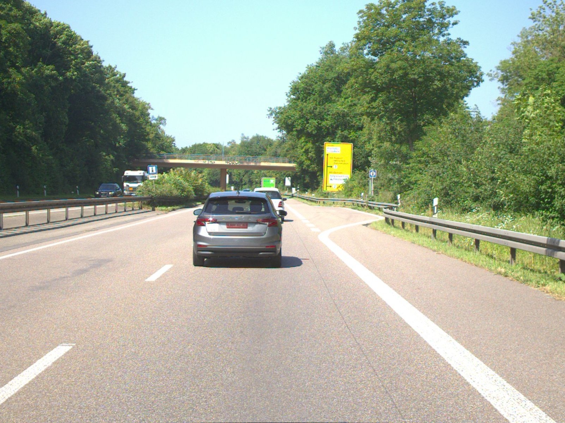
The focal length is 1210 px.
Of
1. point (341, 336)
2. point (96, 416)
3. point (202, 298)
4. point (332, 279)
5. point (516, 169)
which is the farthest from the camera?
point (516, 169)

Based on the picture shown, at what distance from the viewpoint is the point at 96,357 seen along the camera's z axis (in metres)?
11.0

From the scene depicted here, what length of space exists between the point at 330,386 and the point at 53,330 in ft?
14.3

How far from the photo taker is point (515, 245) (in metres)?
23.5

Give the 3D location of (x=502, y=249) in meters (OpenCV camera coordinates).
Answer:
(5.05, 0.87, 27.80)

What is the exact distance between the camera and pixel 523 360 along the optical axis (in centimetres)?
1098

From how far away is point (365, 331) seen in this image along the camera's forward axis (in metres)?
13.1

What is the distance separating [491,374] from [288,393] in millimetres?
2004

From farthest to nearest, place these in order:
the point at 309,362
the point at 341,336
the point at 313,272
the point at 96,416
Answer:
the point at 313,272 → the point at 341,336 → the point at 309,362 → the point at 96,416

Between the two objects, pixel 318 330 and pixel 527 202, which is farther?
pixel 527 202

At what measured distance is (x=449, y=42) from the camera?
68.0 meters

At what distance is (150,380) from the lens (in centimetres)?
977

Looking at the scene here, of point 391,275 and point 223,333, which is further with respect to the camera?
point 391,275

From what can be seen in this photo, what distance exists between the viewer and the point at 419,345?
12138 millimetres

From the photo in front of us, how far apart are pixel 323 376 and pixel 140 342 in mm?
2630

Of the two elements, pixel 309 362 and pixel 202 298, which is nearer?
pixel 309 362

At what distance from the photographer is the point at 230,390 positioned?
930 cm

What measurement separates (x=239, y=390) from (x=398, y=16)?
64.6 metres

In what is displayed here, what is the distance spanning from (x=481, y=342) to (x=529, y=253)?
13573mm

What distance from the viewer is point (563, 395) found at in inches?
359

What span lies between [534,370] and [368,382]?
1.70 m

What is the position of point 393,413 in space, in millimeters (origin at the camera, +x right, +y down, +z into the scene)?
(762, 1382, 8323)

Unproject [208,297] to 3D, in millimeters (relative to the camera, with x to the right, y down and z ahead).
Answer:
(-1035, 1201, 16935)
